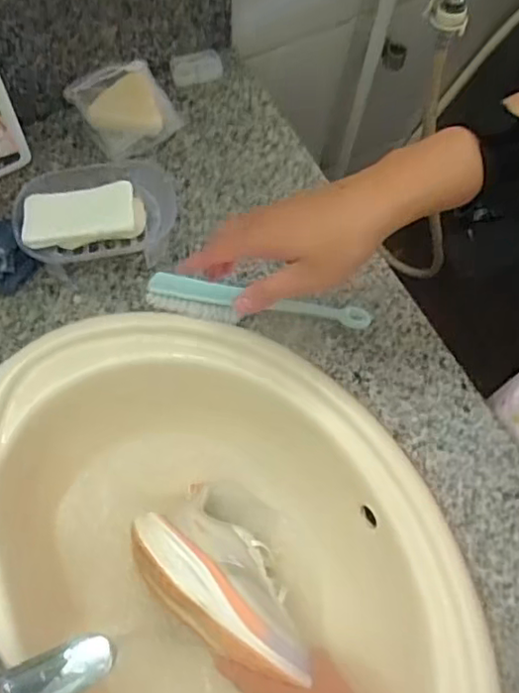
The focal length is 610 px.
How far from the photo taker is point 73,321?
1.859 feet

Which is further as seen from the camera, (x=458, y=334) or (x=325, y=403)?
(x=458, y=334)

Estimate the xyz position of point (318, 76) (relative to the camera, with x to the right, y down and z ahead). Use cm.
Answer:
(7.9, -38.2, 87.3)

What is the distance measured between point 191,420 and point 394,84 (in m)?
0.760

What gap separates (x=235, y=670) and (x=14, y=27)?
61.7 centimetres

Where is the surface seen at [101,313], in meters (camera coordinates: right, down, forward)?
(-0.157, -0.032, 0.583)

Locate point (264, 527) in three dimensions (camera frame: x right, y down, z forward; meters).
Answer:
(0.003, 0.181, 0.607)

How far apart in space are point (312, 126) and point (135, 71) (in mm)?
388

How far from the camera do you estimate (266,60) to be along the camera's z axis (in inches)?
31.81

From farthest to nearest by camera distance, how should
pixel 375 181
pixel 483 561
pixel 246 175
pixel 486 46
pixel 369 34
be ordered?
pixel 486 46
pixel 369 34
pixel 246 175
pixel 483 561
pixel 375 181

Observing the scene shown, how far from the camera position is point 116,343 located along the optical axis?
557 mm

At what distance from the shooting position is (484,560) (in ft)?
1.695

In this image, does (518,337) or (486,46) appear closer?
(518,337)

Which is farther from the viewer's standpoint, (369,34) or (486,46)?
(486,46)

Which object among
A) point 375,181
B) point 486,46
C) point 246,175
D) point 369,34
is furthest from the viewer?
point 486,46

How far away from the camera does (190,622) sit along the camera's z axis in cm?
55.1

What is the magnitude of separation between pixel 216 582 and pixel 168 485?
0.390 feet

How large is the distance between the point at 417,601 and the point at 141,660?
0.839 ft

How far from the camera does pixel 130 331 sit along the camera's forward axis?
0.560 m

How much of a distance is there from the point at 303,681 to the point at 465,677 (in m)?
0.125

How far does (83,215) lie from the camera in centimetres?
54.6

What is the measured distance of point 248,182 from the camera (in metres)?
0.639

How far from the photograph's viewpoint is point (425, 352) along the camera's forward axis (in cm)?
58.5
